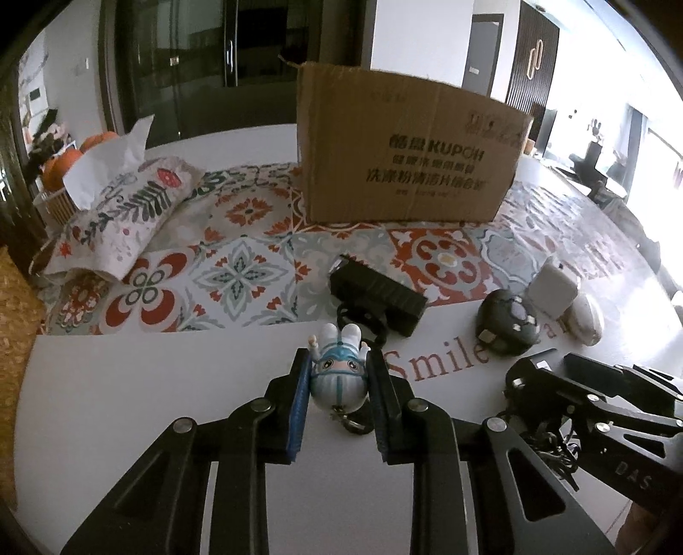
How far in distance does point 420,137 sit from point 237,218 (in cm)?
19.7

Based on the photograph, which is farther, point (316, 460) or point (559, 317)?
point (559, 317)

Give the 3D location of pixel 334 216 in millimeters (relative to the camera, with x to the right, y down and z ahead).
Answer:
(-3, -71, 244)

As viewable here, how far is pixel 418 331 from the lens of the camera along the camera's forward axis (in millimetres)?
177

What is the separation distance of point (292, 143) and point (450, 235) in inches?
13.70

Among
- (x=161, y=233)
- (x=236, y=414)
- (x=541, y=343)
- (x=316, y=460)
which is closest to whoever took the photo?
(x=236, y=414)

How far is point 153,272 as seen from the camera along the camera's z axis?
199 mm

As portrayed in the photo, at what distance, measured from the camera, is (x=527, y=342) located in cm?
14.8

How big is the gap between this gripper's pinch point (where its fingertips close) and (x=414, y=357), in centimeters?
6.0

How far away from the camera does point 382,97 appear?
15.9 cm

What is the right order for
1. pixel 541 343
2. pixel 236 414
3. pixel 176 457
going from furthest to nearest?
pixel 541 343, pixel 236 414, pixel 176 457

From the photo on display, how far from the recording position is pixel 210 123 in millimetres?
544

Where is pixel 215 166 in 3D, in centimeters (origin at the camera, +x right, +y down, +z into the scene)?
(-19.9, -20.1, 35.9)

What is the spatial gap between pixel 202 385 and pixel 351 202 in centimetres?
19.5

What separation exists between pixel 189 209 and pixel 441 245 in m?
0.287

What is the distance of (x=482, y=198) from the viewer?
25.0 centimetres

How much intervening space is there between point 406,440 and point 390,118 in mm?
212

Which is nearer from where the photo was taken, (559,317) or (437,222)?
(559,317)

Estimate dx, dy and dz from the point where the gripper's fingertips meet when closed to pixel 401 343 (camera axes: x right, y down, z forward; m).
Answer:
(0.042, 0.001, 0.040)

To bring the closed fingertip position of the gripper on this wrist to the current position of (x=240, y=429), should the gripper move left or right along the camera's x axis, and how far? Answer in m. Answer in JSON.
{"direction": "left", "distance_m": 0.028}

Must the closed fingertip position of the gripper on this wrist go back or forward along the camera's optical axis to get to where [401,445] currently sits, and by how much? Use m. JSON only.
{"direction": "back", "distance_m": 0.067}

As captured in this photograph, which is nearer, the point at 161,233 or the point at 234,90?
the point at 161,233

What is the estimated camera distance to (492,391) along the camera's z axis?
146mm

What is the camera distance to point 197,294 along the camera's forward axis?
18.6 centimetres

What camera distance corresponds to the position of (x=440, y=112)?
172 millimetres

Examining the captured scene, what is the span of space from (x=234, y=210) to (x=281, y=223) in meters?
0.065

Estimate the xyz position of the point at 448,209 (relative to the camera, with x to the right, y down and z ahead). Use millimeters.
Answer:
(119, -88, 258)
